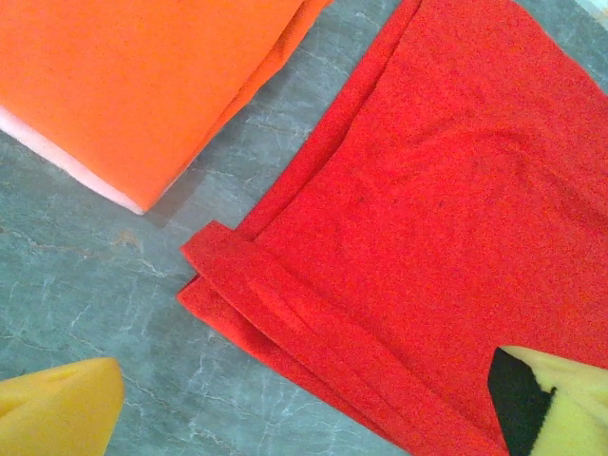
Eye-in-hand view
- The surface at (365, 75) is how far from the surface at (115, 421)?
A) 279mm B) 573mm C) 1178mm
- A) 279mm
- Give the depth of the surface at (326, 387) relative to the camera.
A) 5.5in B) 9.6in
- B) 9.6in
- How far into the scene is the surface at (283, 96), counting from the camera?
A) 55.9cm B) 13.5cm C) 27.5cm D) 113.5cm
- C) 27.5cm
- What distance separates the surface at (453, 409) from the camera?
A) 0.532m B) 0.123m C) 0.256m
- C) 0.256m
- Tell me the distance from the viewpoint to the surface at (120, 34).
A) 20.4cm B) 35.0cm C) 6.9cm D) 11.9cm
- A) 20.4cm
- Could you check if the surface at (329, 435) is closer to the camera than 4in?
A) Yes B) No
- B) No
